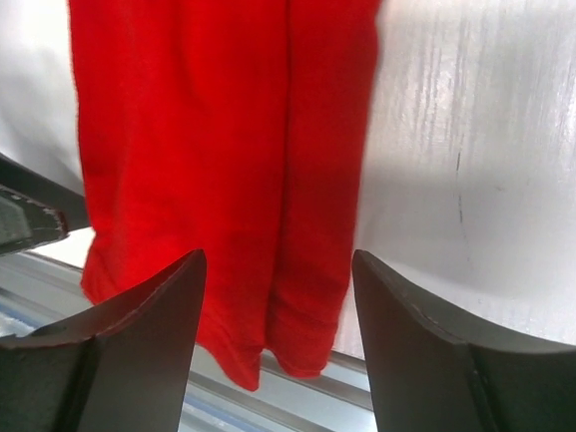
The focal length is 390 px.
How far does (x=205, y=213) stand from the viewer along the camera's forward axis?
0.595 feet

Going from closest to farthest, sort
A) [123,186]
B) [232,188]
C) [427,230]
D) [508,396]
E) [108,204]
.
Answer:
[508,396], [427,230], [232,188], [123,186], [108,204]

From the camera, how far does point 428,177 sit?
0.139m

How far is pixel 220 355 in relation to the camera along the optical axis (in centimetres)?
19.3

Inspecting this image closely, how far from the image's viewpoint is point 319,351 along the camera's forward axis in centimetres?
16.8

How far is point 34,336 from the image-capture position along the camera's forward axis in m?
0.067

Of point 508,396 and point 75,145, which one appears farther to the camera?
point 75,145

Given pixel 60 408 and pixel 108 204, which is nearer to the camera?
pixel 60 408

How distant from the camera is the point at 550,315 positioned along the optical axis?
131mm

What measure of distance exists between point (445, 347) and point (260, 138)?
0.385ft

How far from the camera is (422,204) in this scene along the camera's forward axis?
14.2 centimetres

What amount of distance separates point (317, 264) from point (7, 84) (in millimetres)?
246

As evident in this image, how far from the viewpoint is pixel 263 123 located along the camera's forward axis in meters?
0.159

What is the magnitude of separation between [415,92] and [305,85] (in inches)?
1.61

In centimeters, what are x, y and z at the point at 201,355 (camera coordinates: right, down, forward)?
(-5.0, 7.9, 21.7)

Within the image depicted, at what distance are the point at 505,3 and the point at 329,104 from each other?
0.063 meters

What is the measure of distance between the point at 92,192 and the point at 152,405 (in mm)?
174

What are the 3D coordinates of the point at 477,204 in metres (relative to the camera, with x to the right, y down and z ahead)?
(0.065, -0.004, 0.133)

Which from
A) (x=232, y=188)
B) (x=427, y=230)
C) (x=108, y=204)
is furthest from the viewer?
(x=108, y=204)

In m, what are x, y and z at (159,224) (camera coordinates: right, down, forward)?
(-0.064, 0.004, 0.190)

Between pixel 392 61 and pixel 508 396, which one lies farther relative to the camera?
pixel 392 61

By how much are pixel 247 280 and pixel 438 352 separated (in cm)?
11.7

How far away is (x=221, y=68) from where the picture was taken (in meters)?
0.161
